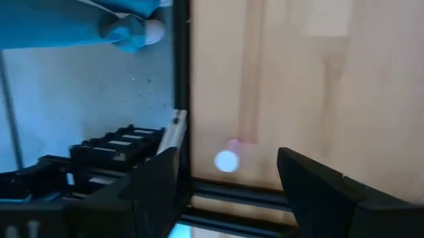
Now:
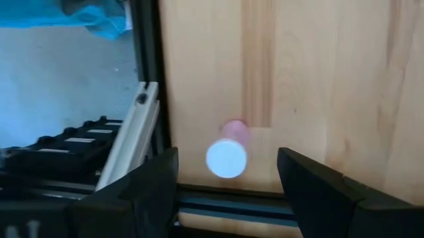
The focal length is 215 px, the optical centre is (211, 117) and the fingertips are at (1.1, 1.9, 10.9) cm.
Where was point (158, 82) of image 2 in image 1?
[186, 110]
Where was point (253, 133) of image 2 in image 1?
[244, 147]
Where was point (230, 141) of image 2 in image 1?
[230, 152]
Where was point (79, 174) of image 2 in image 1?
[124, 166]
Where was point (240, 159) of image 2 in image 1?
[235, 164]
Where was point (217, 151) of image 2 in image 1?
[222, 157]
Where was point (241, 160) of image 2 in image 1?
[236, 164]
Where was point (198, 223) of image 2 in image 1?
[205, 205]
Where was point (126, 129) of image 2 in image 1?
[167, 140]
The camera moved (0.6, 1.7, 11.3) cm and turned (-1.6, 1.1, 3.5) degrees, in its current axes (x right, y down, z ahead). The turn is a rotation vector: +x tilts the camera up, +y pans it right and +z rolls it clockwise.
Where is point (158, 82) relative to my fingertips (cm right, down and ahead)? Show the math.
Match in image 1: (186, 110)
Lens distortion: small
Without the rotation = (186, 110) rotated by (1.6, -1.1, -3.5) degrees = (181, 106)
Parallax in y = 106 - 82 = 24 px
Pixels from centre = 106 - 117 = -11 px
Depth = (focal length * move down - pixels from centre * move ahead) / parallax = (215 * 1.7 - (-11) * 11.3) / 24 = (365.5 - (-124.3)) / 24 = 489.8 / 24 = 20.4 cm
Right of the camera = (x - centre x) * depth / focal length = (158 - 211) * 20.4 / 215 = -5.0 cm
Down from the camera = (y - centre y) * depth / focal length = (82 - 117) * 20.4 / 215 = -3.3 cm
Offset = (right, down, depth) - fingertips = (-5.0, -3.3, 20.4) - (1.1, 1.9, 10.9) = (-6.1, -5.2, 9.5) cm
Between the fingers? no
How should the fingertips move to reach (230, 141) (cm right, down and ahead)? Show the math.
Match in image 1: (230, 152)
Lens distortion: small
Without the rotation = (230, 152) rotated by (1.6, -1.1, -3.5) degrees = (228, 145)
Parallax in y = 145 - 141 = 4 px, too small to triangulate
Depth: about 13.4 cm
Right of the camera = (x - centre x) * depth / focal length = (230 - 211) * 13.4 / 215 = 1.2 cm
Down from the camera = (y - centre y) * depth / focal length = (141 - 117) * 13.4 / 215 = 1.5 cm
Offset = (right, down, depth) - fingertips = (1.2, 1.5, 13.4) - (1.1, 1.9, 10.9) = (0.1, -0.4, 2.5) cm
Between the fingers? no
